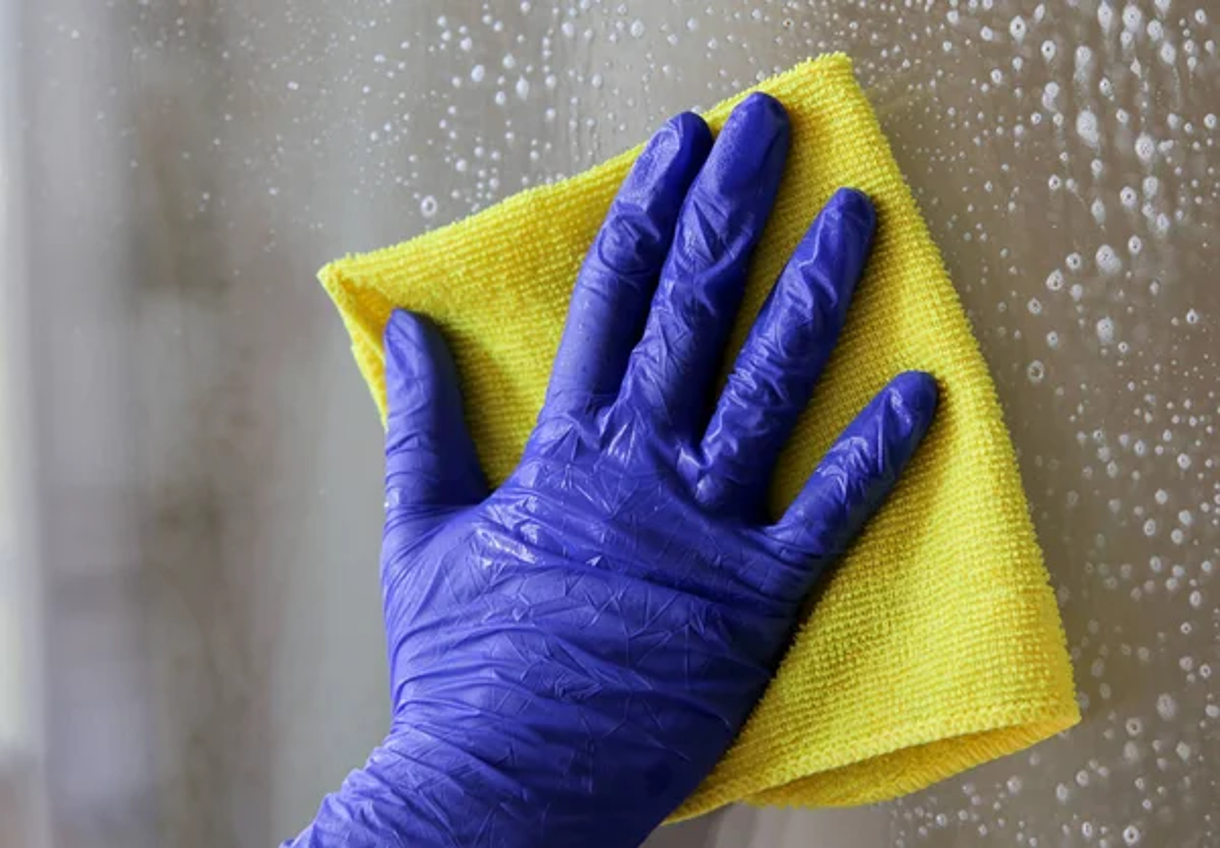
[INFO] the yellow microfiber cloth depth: 41.0cm.
